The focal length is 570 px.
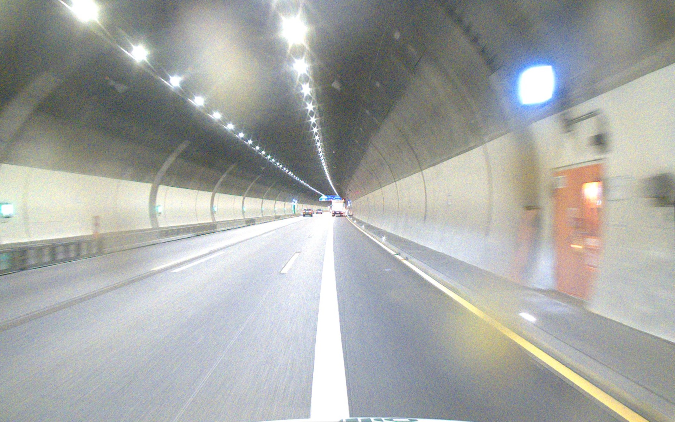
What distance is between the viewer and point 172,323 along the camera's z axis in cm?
770

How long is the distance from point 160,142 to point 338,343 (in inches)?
1257

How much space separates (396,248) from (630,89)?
1454 centimetres

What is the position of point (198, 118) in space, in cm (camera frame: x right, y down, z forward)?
(-941, -552, 3679)

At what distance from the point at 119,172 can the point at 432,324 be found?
96.3 ft

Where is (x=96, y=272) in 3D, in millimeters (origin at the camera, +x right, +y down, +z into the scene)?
(-5904, 1473, 13594)

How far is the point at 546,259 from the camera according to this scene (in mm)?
10232

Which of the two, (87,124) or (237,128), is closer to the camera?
(87,124)

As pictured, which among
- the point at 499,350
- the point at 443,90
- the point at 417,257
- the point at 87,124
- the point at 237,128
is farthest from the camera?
the point at 237,128

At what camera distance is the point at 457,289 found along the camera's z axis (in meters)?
11.0

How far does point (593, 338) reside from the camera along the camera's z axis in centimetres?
635

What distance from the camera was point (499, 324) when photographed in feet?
25.3

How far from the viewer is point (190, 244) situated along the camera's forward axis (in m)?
24.4

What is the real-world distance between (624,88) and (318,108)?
2817 centimetres

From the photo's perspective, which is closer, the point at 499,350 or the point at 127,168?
the point at 499,350

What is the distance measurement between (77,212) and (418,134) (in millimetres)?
17816

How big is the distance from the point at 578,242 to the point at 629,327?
2612 mm

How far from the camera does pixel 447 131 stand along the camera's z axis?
17.6m

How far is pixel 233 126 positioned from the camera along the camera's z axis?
43.7 metres

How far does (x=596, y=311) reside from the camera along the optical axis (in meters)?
7.95

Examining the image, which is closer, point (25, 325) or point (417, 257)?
point (25, 325)

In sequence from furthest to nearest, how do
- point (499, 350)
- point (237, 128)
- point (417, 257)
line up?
point (237, 128) → point (417, 257) → point (499, 350)

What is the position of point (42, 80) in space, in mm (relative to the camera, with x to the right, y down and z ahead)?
(-10832, -4359, 20420)
